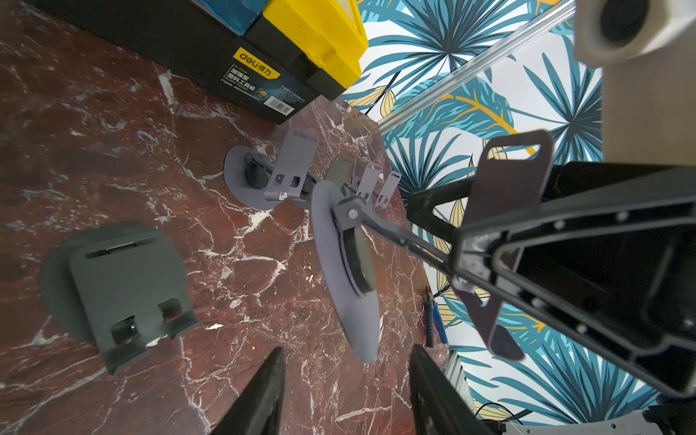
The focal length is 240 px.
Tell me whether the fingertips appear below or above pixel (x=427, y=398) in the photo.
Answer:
above
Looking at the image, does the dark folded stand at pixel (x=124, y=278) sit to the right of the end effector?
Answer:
no
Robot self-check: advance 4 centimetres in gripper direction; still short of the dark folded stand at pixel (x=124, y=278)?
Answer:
yes
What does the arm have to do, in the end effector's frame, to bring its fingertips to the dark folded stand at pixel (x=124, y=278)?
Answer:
left: 16.3 centimetres / down: 3.0 centimetres / forward: 7.8 centimetres
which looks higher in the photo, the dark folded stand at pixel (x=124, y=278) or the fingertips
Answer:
the dark folded stand at pixel (x=124, y=278)
